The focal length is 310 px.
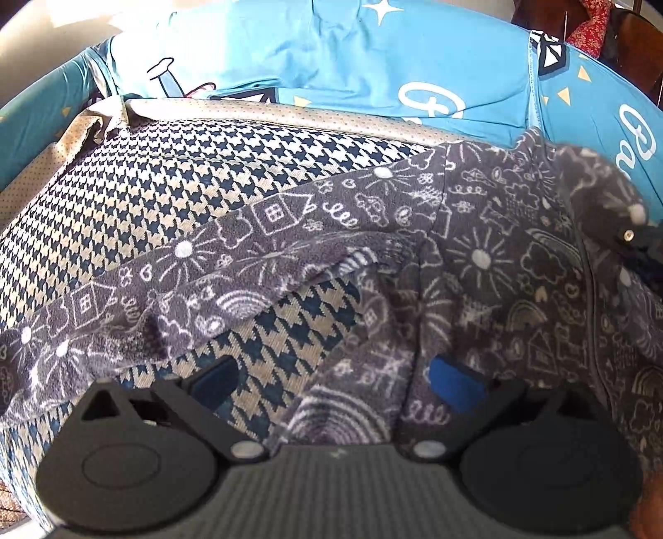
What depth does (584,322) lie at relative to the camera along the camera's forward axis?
18.4cm

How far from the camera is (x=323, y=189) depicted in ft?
0.82

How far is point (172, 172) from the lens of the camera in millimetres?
277

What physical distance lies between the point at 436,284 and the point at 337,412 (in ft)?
0.33

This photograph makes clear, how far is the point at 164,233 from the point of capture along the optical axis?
24.6 cm

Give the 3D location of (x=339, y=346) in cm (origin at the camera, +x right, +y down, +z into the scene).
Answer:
(0.1, 3.7, 18.4)

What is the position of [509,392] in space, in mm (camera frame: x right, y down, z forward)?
(51, 32, 77)

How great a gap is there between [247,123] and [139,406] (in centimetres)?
36.5

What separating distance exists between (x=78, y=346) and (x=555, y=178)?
0.45 meters

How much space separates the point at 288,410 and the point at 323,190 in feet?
0.57

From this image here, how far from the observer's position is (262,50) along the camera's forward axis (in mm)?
306

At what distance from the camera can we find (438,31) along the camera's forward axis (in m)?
0.25

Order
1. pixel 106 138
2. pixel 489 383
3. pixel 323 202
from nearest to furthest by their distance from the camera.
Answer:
pixel 489 383 → pixel 323 202 → pixel 106 138

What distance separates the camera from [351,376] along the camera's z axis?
151 mm

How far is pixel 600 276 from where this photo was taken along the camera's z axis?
0.20 metres

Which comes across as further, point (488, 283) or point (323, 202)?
point (323, 202)

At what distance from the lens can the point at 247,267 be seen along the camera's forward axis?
193 millimetres

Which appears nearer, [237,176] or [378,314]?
[378,314]

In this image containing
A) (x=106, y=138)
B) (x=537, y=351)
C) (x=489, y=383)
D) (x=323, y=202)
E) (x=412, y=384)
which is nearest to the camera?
(x=489, y=383)

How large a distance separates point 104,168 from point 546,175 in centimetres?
52.2

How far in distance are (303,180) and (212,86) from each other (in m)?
0.25

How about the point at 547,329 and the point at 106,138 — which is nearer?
the point at 547,329

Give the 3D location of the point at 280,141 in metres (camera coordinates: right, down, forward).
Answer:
(-0.063, -0.157, 0.307)
